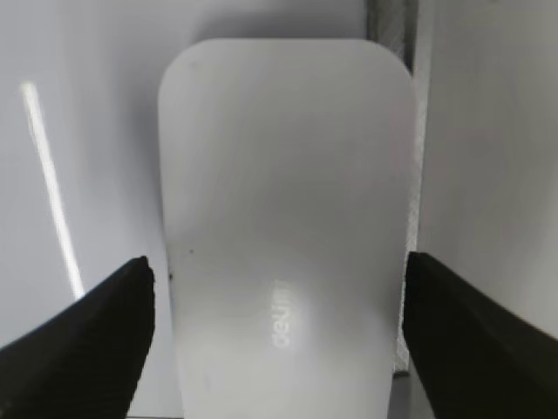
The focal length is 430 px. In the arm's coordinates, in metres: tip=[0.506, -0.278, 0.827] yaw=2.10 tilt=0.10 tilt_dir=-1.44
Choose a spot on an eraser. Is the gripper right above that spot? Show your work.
Eraser: pixel (284, 227)
Going straight down, the gripper lands at: (276, 283)
Offset right in the picture ≈ 0.002 m
Offset up in the picture ≈ 0.017 m
Picture right, in the arm's axes = (cos(yaw), sin(yaw)) = (cos(2.10), sin(2.10)) = (-0.505, 0.863)
Picture up, in the arm's axes = (-sin(yaw), cos(yaw)) = (-0.863, -0.505)
Move = offset right × picture right + offset up × picture up = 0.002 × (-0.505, 0.863) + 0.017 × (-0.863, -0.505) = (-0.016, -0.007) m
Target = tip + move = (0.506, -0.278) + (-0.016, -0.007) = (0.490, -0.285) m
Length of the move = √((-0.016)² + (-0.007)²) = 0.017 m
Lined up (within 0.02 m)? 0.017 < 0.02, so yes
